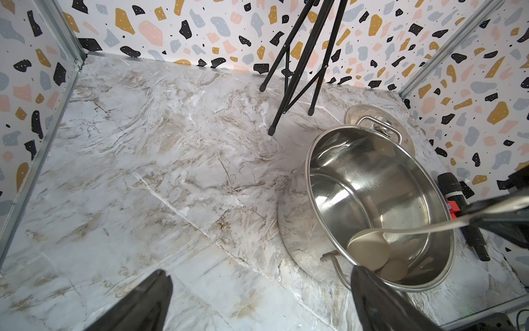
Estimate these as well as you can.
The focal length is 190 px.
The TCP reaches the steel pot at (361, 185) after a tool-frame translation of 24.7 centimetres right, 14.6 centimetres down and 33.4 centimetres forward.
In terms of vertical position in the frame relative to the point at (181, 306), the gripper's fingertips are further up.
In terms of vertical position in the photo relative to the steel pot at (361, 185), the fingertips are further down.
